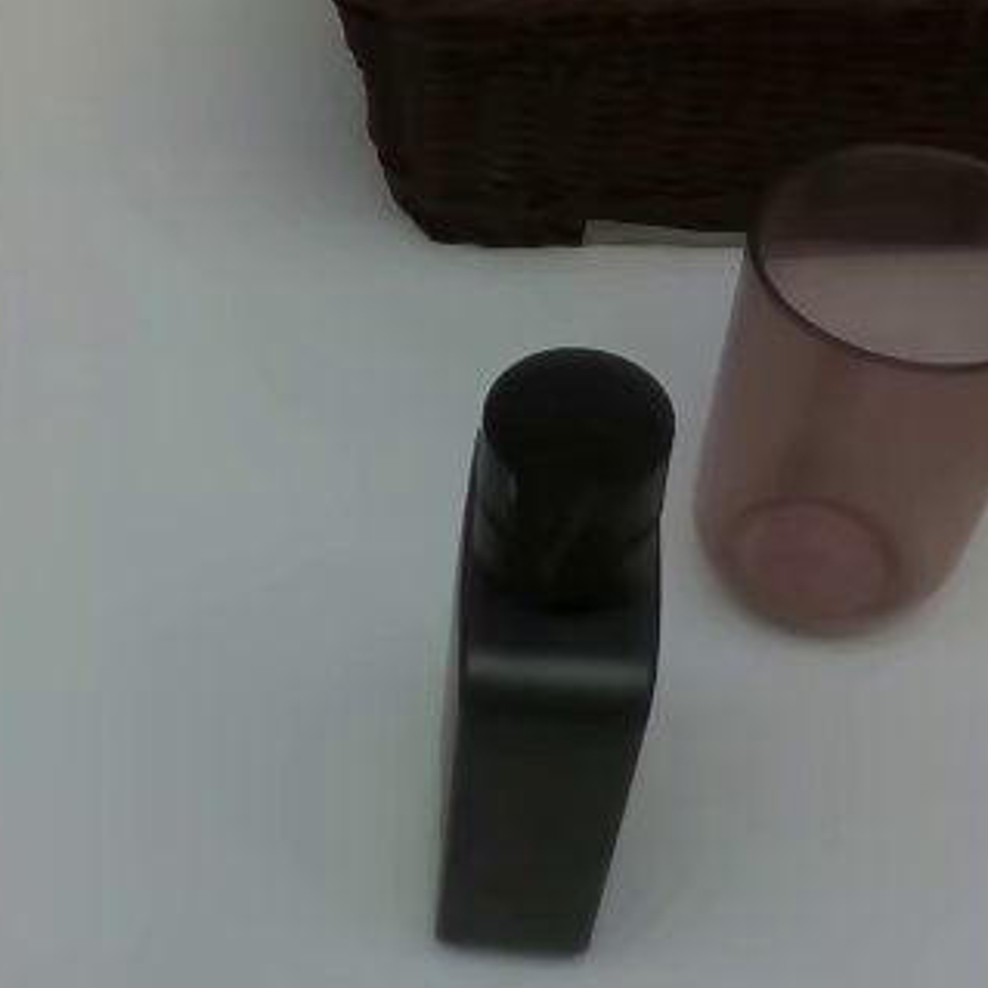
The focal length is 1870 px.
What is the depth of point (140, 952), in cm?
38.4
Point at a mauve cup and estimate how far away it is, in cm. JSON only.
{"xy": [884, 376], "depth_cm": 36.1}
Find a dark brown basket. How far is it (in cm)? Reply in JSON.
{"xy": [791, 57], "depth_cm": 44.5}
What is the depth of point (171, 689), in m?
0.423
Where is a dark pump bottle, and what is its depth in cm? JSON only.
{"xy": [559, 658], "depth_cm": 31.3}
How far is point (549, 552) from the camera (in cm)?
30.4
